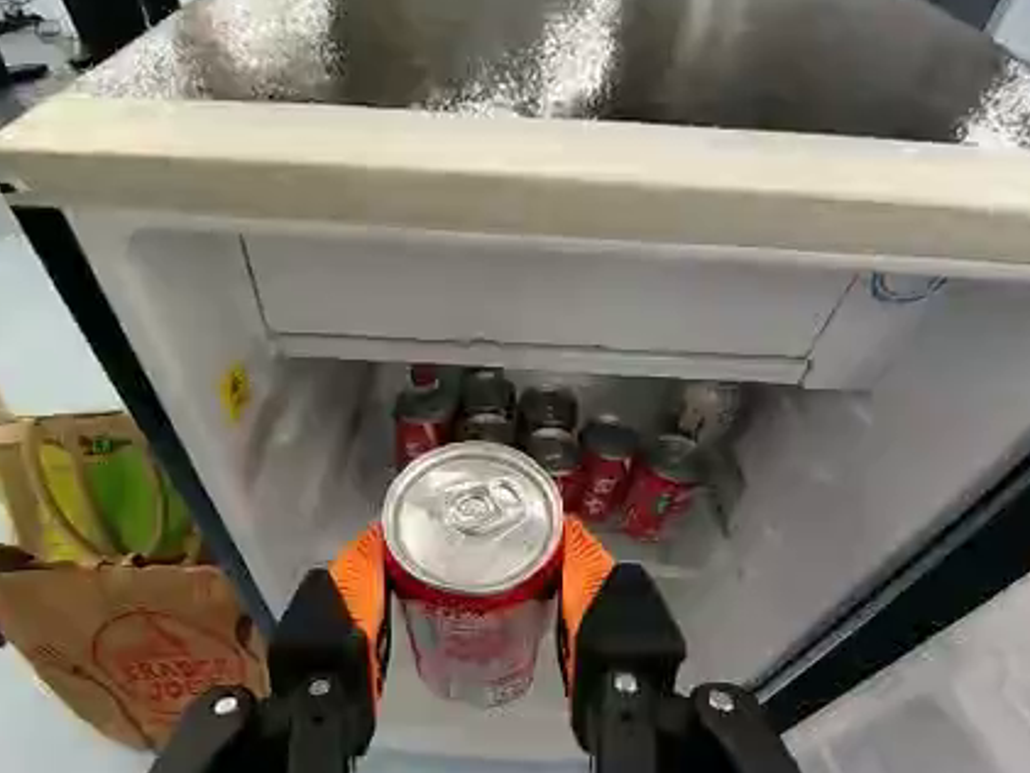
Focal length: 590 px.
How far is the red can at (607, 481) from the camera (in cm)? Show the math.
Actual size ~ 9.7 cm
Opposite edges: (605, 518), (611, 415)
Apparent size = sqrt((611 - 605)**2 + (518 - 415)**2) = 103 px
Distance = focal length * actual size / apparent size = 590 * 9.7 / 103 = 55.6 cm
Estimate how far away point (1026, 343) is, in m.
0.256
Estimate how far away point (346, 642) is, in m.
0.136
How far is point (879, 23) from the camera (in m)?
0.340
